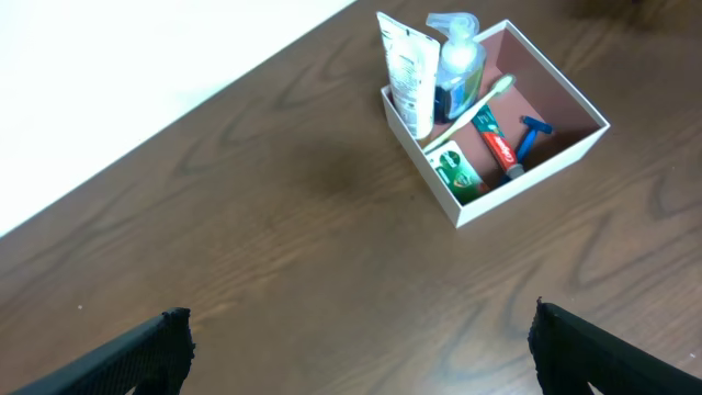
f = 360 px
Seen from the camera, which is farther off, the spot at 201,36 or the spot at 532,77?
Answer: The spot at 201,36
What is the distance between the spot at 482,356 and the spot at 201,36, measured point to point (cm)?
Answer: 59.4cm
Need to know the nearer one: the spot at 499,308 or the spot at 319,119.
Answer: The spot at 499,308
